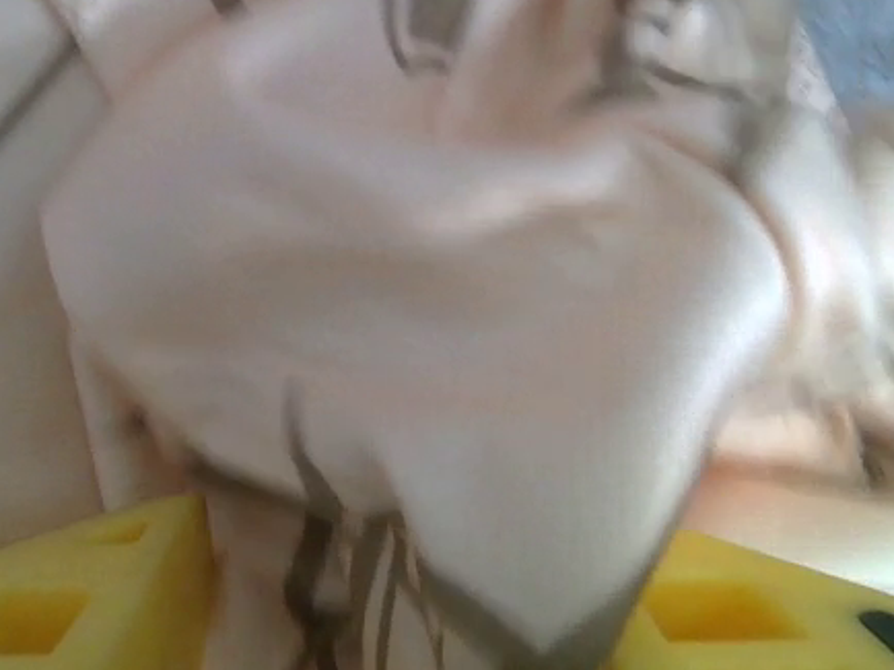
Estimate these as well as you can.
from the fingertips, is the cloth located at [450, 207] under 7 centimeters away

Yep

